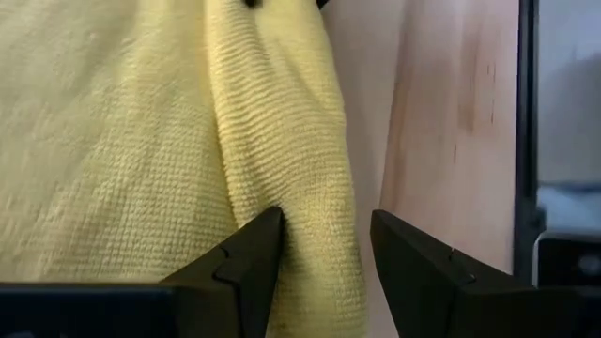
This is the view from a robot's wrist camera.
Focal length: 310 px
For the fingers to point straight at the yellow towel at 160,188, how much horizontal and vertical travel is needed?
Options: right: 0.05 m, up: 0.02 m | left: 0.05 m, up: 0.02 m
left: 0.05 m, up: 0.02 m

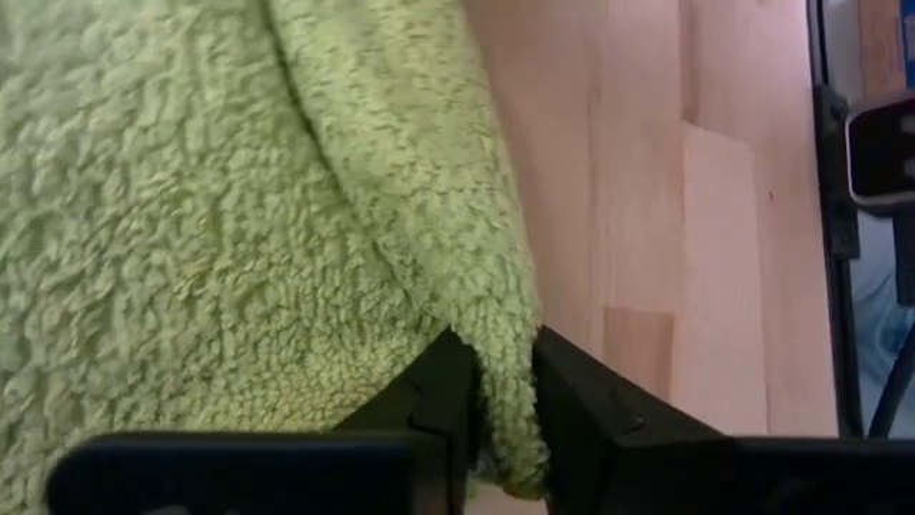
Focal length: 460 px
For the fingers to point straight at the green towel at 262,223, how much horizontal and vertical travel is needed?
Options: right: 0.05 m, down: 0.03 m | right: 0.05 m, up: 0.03 m | left: 0.05 m, down: 0.03 m | left: 0.05 m, up: 0.03 m
left: 0.05 m, up: 0.03 m

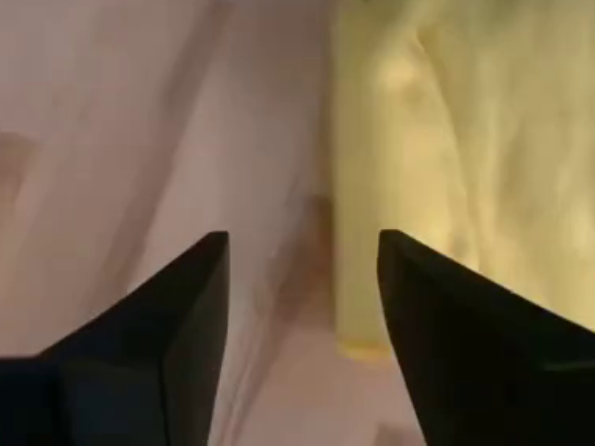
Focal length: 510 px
For the fingers to point straight at the yellow towel at 509,52, how much horizontal and vertical travel is needed?
Options: left: 0.08 m, up: 0.03 m | right: 0.08 m, down: 0.03 m | left: 0.08 m, down: 0.03 m | right: 0.08 m, up: 0.03 m
right: 0.08 m, up: 0.03 m

